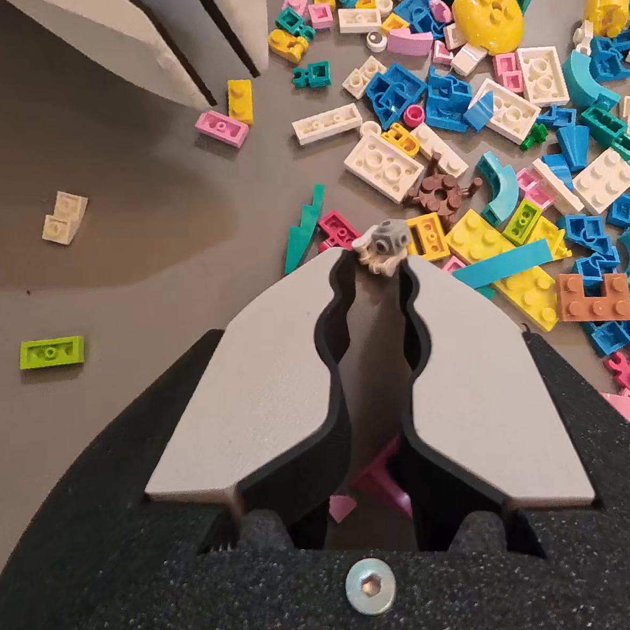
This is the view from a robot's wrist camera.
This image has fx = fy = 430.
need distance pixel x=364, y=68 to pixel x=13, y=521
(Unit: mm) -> 182 mm.
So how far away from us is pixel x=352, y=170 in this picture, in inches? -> 5.8 in.
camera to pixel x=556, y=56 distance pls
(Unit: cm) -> 14.9 cm.
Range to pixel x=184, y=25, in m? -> 0.164 m.
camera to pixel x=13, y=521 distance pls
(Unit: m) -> 0.140 m.
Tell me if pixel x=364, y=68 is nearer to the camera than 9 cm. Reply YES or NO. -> NO.
